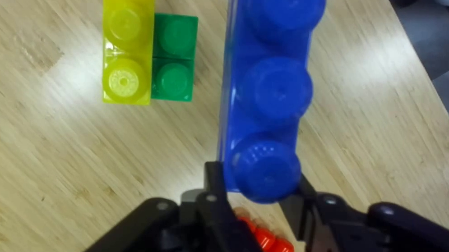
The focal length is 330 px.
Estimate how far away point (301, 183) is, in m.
0.144
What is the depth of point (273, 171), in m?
0.137
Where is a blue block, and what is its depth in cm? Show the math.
Position in the image: (274, 89)
Opposite edges: (225, 87), (312, 93)
Size in pixels = sqrt((312 - 225)^2 + (93 - 87)^2) = 87 px
Real size ≈ 3.6 cm
Distance from the camera = focal length * real size / size in pixels = 330 * 3.6 / 87 = 13.7 cm
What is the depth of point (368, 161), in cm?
43.9
